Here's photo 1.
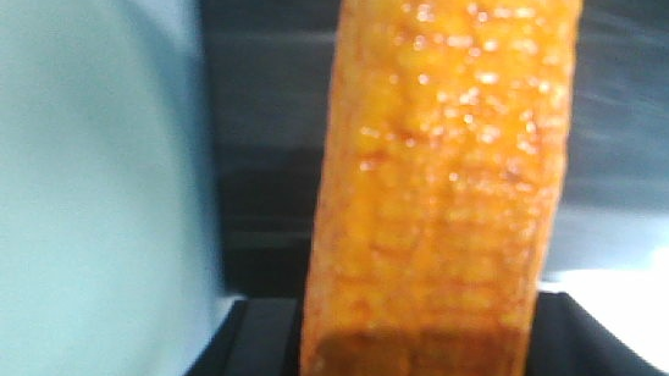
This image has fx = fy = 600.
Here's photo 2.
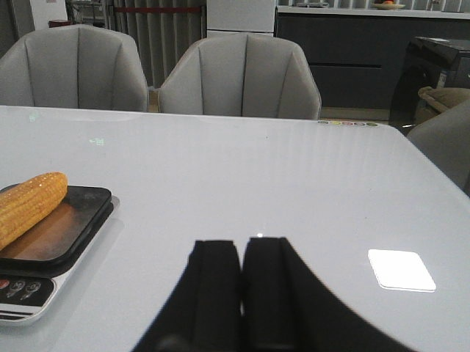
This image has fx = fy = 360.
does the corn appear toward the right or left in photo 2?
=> left
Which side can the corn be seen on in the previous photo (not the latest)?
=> right
